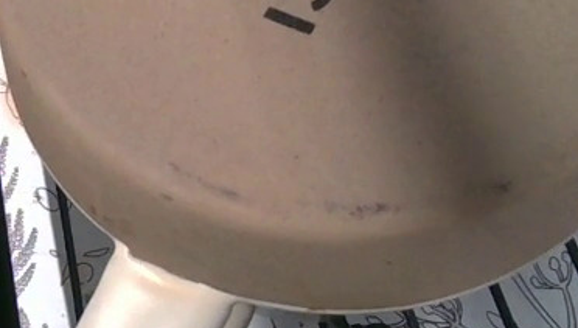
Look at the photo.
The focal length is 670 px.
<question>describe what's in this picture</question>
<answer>A close-up of a round beige pan-like item with dark scuff marks and a cream handle, resting over dark bars and a white surface with plant line drawings.</answer>
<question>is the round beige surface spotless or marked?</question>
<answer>It's marked, with dark scuffs along the curve near its edge.</answer>
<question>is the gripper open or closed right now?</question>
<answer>Can't tell, no gripper fingers or jaws are visible in this frame.</answer>
<question>what is distance between pixel (516, 307) and the spot at (350, 31)
Reply in plain English.</question>
<answer>The spot at (350, 31) lies at a distance from pixel (516, 307) of about 4.6 inches.</answer>
<question>Could you estimate how far the spot at (350, 31) is from the camera? Reply in plain English.</question>
<answer>The spot at (350, 31) has a depth from the camera of 2.9 inches.</answer>
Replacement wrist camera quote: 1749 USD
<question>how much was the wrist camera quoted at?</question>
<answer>1749 USD</answer>
